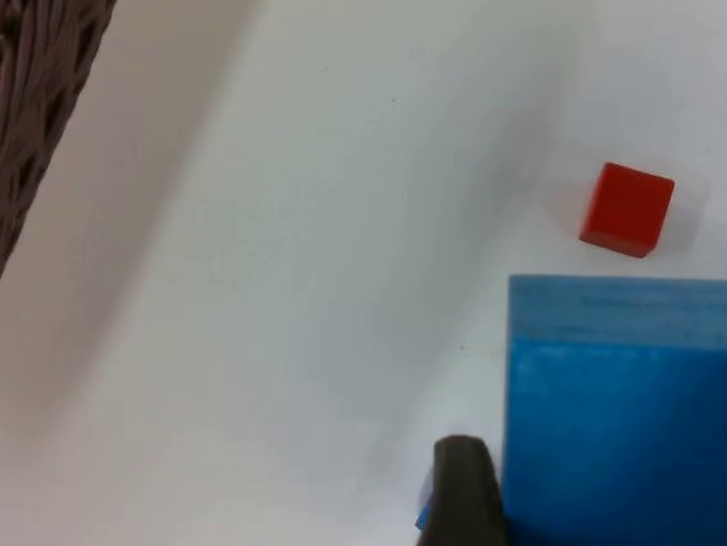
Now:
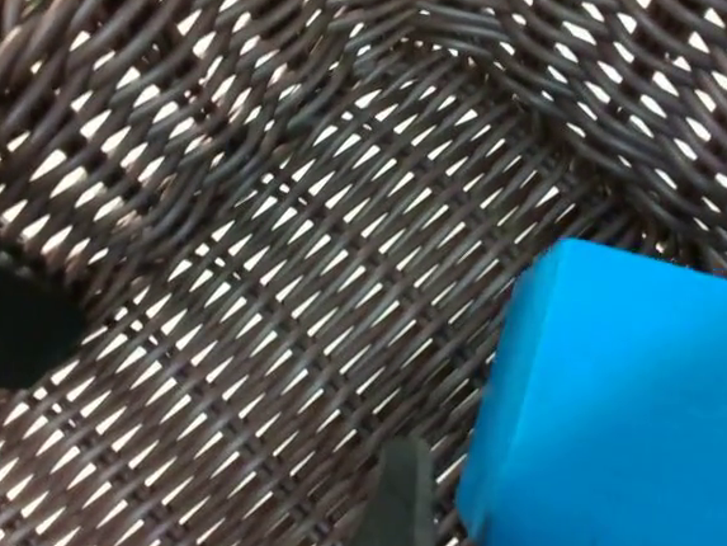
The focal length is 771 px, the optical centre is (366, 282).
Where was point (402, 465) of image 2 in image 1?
on the gripper
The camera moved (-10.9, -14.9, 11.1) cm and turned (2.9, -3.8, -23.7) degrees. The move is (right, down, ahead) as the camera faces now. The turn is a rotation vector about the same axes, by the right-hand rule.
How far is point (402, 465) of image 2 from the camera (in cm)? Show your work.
Match in image 1: it moves with the camera, so can't triangulate
Depth by eye ~ 10.5 cm
